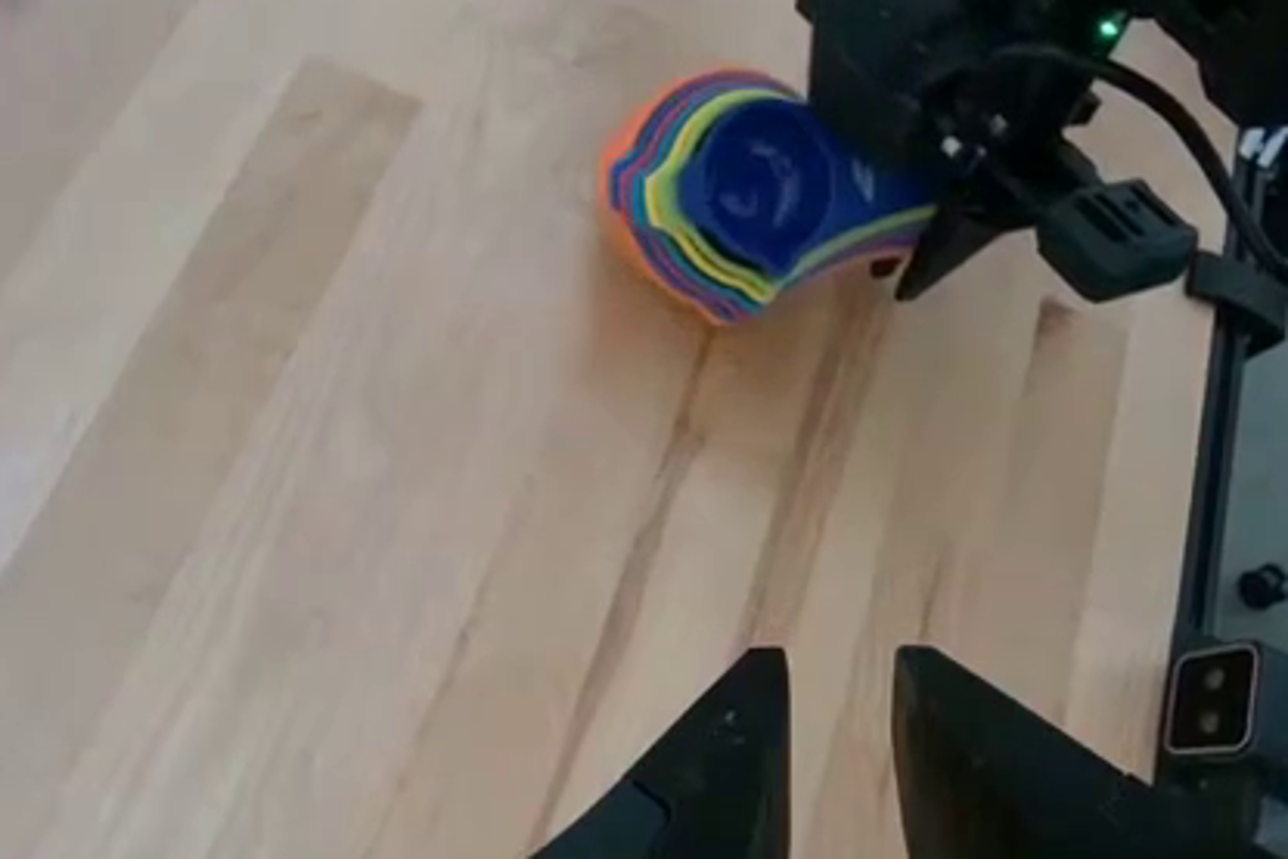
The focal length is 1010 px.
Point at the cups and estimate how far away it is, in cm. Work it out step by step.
Position in the image: (743, 184)
Endpoints: (633, 125), (838, 265)
Apparent size = √((838 - 633)² + (265 - 125)²) = 248 px
Actual size ≈ 8.9 cm
Depth = focal length · actual size / apparent size = 1010 · 8.9 / 248 = 36.2 cm
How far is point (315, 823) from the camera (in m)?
0.322
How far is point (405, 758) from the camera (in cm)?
33.5
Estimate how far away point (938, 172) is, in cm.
35.0
